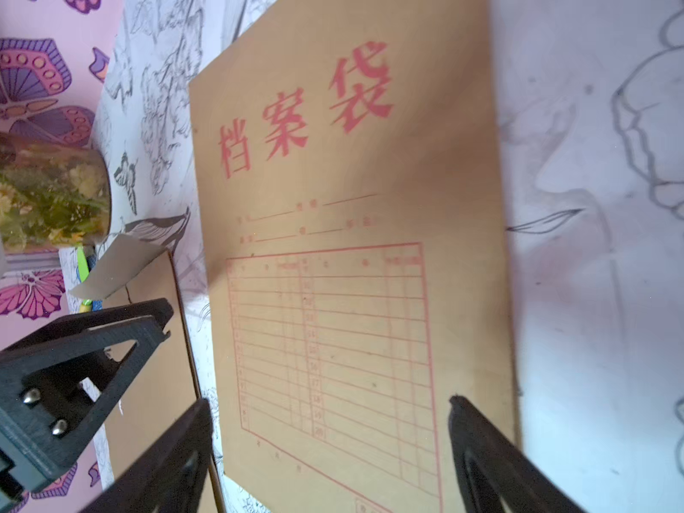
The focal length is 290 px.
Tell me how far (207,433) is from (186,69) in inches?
11.43

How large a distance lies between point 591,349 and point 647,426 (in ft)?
0.08

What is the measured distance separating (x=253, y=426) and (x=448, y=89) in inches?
10.21

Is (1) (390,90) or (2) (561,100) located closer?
(2) (561,100)

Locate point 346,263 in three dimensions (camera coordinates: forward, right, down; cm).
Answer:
(17.0, 0.2, 0.4)

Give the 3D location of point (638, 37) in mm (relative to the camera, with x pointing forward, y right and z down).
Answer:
(96, 95, -65)

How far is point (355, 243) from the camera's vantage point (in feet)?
0.54

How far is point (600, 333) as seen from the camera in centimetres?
10.7

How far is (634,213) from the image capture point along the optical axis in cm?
10.0

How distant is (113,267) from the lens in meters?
0.33

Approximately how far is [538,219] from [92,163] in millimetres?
540

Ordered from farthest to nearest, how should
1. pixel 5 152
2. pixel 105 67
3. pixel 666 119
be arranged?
pixel 105 67 → pixel 5 152 → pixel 666 119

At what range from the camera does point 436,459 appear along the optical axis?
148mm

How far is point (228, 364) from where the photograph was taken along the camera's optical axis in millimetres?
254

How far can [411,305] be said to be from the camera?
0.487ft

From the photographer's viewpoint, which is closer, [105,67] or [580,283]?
[580,283]

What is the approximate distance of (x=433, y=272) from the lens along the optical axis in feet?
0.46

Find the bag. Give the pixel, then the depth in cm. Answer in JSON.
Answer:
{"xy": [348, 288], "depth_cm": 17.1}
